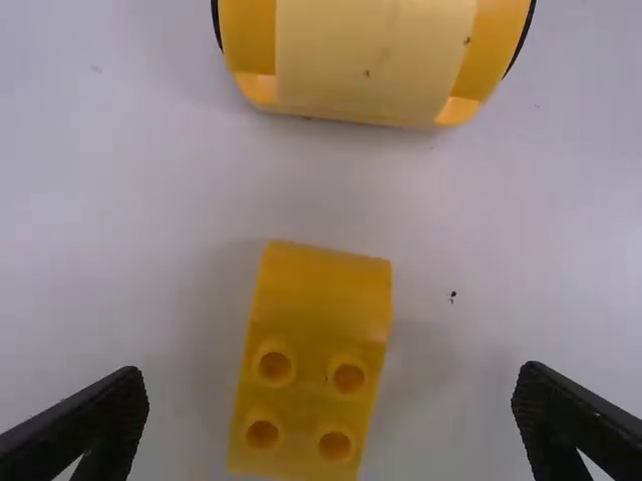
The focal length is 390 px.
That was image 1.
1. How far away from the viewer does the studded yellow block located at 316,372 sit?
3.3 inches
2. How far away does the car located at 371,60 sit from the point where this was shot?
2.6 inches
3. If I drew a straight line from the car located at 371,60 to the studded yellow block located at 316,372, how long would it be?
2.5 inches
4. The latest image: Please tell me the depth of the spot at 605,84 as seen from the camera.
3.9 inches
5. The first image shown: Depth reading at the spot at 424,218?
4.1 inches
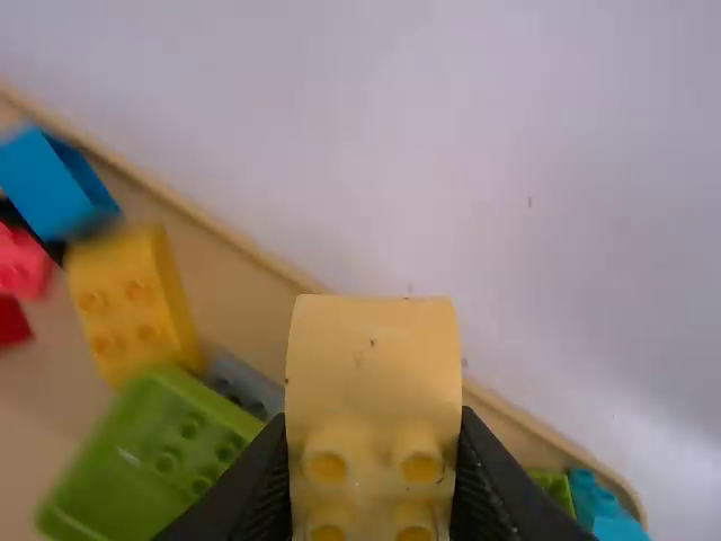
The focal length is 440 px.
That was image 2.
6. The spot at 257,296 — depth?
7.1 inches
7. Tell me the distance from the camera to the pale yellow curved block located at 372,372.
3.2 inches
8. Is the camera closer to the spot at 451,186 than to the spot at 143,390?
no
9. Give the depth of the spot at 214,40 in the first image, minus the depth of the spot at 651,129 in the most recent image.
-3.5 inches
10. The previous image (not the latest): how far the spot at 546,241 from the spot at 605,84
1.7 inches
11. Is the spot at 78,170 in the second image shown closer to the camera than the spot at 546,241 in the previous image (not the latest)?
no
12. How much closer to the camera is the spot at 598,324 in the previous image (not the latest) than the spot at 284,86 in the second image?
2.6 inches
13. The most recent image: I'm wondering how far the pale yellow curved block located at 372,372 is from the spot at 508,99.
5.8 inches
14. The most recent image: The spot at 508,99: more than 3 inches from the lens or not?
yes
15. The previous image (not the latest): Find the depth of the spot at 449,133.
4.0 inches
